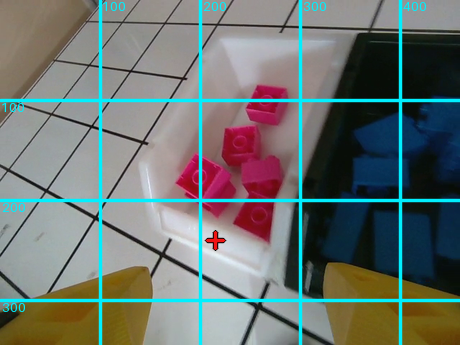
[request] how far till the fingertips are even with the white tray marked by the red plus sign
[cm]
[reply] 9.7 cm.
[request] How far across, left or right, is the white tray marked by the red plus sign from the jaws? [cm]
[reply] Left: 1.3 cm.
